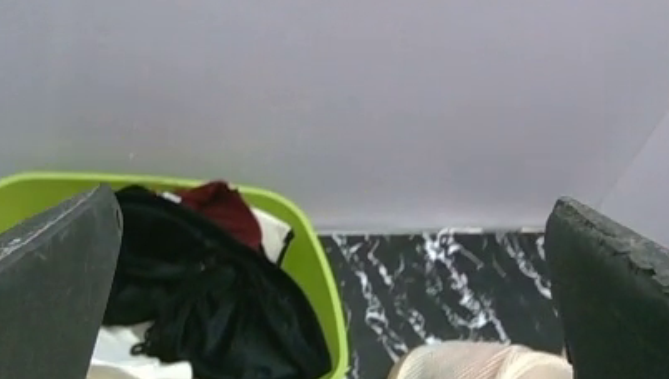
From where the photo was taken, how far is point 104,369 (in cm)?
59.0

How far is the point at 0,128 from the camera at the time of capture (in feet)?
2.37

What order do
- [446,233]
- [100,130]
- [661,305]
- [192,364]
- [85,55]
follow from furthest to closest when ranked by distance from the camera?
[446,233]
[100,130]
[85,55]
[192,364]
[661,305]

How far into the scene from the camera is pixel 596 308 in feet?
0.40

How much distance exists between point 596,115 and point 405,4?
0.38 m

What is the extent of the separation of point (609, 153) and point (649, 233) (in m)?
0.13

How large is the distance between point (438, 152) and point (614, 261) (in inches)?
33.20

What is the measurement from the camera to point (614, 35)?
89.4 cm

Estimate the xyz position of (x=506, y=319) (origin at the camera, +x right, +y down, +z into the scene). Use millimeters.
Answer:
(219, 163, 929)

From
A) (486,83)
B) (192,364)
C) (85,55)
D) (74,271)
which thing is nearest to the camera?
(74,271)

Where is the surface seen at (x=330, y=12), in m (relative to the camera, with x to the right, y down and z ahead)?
(-0.004, -0.188, 0.747)

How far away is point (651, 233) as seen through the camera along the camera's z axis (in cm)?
104.4

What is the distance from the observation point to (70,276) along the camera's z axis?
12.6 centimetres

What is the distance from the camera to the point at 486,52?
85.2cm

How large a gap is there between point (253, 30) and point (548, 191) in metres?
0.56

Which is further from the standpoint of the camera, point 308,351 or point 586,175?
point 586,175

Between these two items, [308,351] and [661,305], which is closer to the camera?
[661,305]

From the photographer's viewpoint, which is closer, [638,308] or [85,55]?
[638,308]

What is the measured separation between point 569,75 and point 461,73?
16.1 cm

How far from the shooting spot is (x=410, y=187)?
3.201 feet

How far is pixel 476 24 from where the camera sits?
0.82m

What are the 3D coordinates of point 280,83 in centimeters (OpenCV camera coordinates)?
(-5.9, -11.8, 79.4)

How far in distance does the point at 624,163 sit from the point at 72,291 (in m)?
1.08
